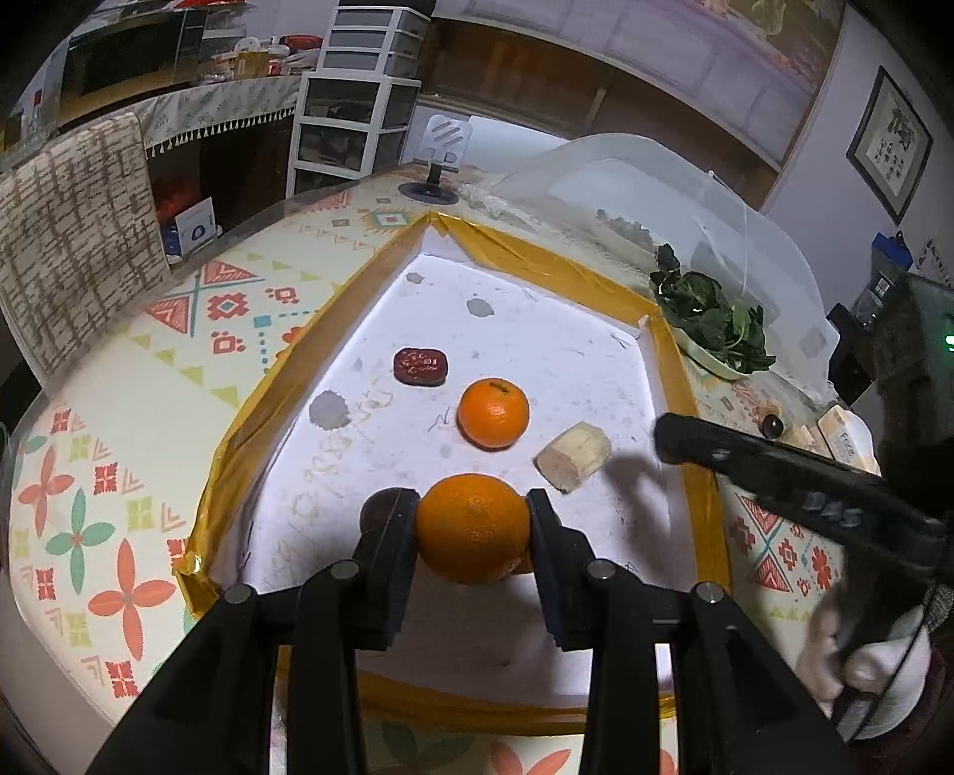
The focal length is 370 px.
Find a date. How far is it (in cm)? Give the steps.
Pixel: (415, 367)
Opposite edges: (393, 367), (447, 367)
Size in pixels = 447 − 393 = 54 px
Real size ≈ 3.0 cm
Depth = focal length × real size ÷ size in pixels = 370 × 3.0 ÷ 54 = 20.6 cm
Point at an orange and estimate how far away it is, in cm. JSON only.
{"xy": [471, 523], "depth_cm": 10.1}
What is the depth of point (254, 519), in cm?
13.3
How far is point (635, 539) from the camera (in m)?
0.184
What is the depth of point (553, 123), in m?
1.170
